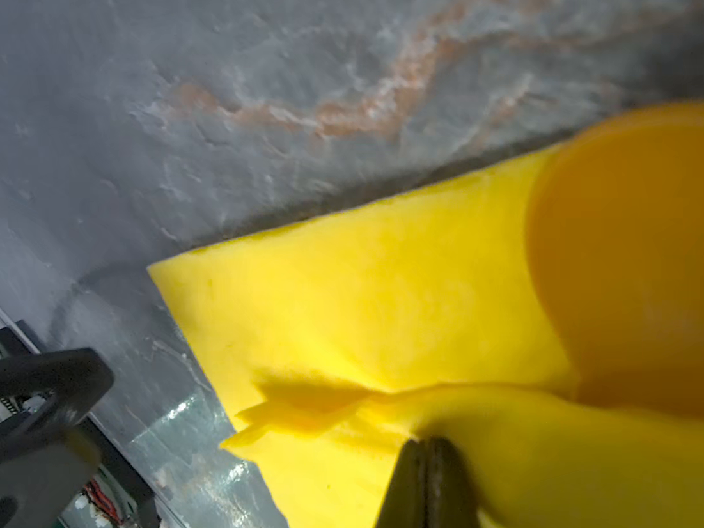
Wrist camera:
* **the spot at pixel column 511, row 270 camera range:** 2.5 in
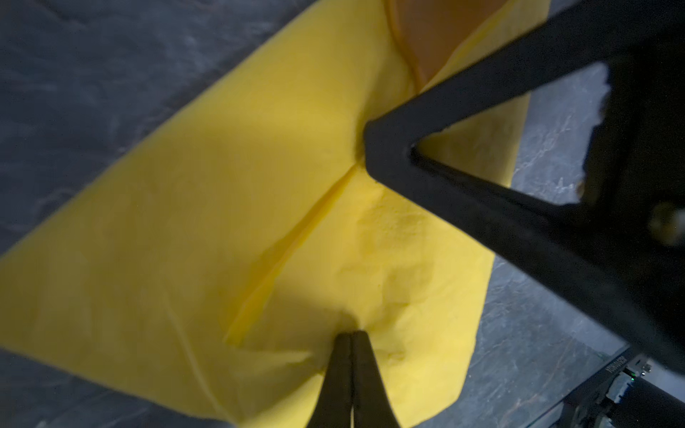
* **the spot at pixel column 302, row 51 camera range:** 2.5 in
